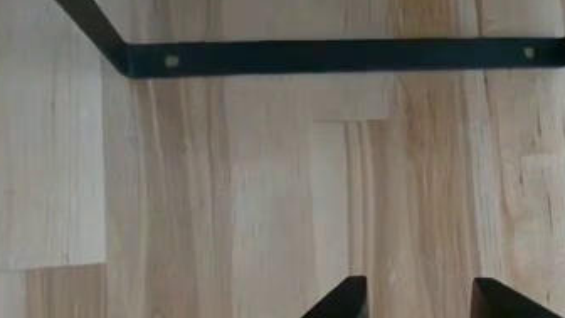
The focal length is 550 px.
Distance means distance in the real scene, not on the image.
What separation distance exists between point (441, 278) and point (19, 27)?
0.216 m

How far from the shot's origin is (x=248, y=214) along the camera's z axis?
24.7 centimetres

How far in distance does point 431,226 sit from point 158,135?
0.129m

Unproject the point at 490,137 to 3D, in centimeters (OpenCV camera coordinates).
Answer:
(10.0, -1.1, 25.3)

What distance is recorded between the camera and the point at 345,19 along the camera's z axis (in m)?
0.266

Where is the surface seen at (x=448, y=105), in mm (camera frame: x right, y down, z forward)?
(80, -26, 256)

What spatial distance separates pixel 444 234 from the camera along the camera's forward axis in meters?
0.244

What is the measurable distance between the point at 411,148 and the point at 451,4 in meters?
0.077

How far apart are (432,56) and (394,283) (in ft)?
0.363

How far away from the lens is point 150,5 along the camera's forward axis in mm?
266

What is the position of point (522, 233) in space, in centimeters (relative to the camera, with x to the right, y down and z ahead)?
(11.4, 3.5, 24.3)

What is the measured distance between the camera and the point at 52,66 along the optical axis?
25.8 cm

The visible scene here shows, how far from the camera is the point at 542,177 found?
0.249m

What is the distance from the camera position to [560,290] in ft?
0.779

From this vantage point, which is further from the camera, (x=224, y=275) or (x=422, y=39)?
(x=422, y=39)

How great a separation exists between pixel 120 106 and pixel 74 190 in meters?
0.041

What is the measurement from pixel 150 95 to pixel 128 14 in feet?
0.125

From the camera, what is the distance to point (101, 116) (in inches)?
10.04

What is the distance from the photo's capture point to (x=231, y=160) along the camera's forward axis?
9.91 inches
